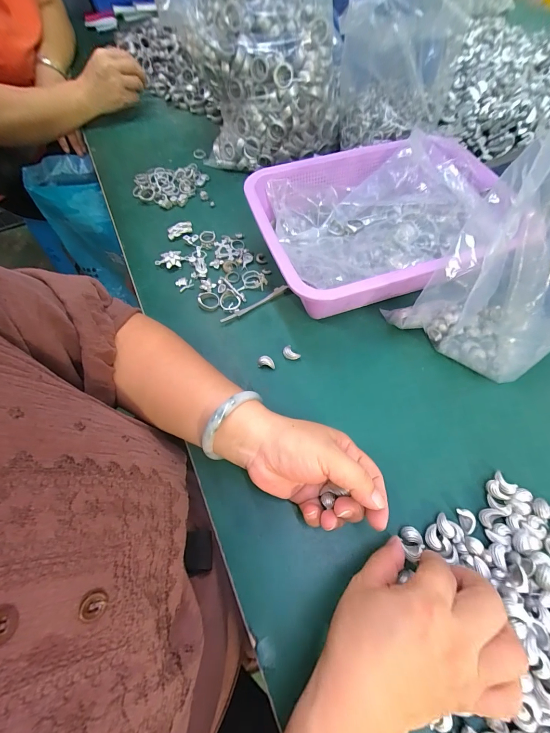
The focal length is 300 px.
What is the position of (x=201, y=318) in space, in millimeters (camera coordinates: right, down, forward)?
(-92, -60, 379)

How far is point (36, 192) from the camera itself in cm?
61.7

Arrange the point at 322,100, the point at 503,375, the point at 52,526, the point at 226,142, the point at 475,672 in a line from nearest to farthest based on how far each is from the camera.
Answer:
the point at 52,526 < the point at 475,672 < the point at 503,375 < the point at 322,100 < the point at 226,142

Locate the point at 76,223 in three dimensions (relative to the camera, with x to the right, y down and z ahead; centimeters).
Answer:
(-43.9, -31.6, 67.2)

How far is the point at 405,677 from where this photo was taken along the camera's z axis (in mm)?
170

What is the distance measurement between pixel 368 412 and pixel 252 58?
1.533ft

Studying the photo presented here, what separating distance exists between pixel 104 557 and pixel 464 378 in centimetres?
36.1

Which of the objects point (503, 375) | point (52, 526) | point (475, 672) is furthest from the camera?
point (503, 375)

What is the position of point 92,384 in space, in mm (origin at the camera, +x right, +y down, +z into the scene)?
(-152, 15, 253)

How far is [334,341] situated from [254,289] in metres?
0.125

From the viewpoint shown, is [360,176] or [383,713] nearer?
[383,713]

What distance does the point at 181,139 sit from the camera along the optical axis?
54.8cm

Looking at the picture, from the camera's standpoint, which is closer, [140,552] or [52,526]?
[52,526]

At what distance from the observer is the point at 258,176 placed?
380 mm

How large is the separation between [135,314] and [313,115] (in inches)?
15.38

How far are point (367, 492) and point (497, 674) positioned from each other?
116 millimetres

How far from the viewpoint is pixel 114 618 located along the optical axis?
0.515ft

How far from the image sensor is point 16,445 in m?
0.156

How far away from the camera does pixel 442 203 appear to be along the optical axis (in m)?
0.368

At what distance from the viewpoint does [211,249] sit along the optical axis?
428mm

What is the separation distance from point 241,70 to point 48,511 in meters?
0.520

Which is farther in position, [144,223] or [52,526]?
[144,223]

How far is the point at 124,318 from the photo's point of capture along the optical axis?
29.1 centimetres
